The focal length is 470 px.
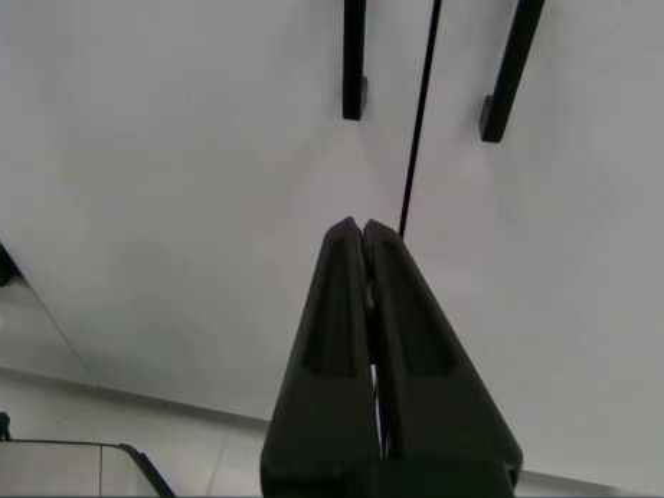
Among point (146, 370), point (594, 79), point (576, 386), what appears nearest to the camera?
point (594, 79)

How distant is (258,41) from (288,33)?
1.8cm

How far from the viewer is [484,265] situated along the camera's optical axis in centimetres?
33.9

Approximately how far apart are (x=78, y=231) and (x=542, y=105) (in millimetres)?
373

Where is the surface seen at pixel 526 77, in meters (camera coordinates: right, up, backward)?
(0.097, 0.086, -0.234)

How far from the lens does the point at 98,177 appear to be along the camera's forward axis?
351 mm

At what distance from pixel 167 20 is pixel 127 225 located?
190 mm

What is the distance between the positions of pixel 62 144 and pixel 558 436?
0.543 m

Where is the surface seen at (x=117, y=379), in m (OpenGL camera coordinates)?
(-0.292, -0.178, -0.633)

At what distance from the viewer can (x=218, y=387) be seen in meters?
0.595

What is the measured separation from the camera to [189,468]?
2.227 ft

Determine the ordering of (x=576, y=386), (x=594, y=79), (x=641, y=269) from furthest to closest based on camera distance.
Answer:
1. (x=576, y=386)
2. (x=641, y=269)
3. (x=594, y=79)

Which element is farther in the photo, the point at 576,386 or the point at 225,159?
the point at 576,386

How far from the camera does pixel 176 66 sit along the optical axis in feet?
0.888

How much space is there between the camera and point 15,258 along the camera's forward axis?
18.02 inches

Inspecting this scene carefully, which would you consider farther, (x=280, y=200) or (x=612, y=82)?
(x=280, y=200)

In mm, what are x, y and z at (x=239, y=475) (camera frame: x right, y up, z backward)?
(-133, -328, -671)

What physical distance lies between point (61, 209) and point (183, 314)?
0.507ft

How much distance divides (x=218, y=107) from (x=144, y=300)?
258mm

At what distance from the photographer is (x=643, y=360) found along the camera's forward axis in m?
0.384

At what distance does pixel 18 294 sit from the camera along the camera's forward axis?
0.513 metres

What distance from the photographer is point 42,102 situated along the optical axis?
30.6cm

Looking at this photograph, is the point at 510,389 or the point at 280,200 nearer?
the point at 280,200
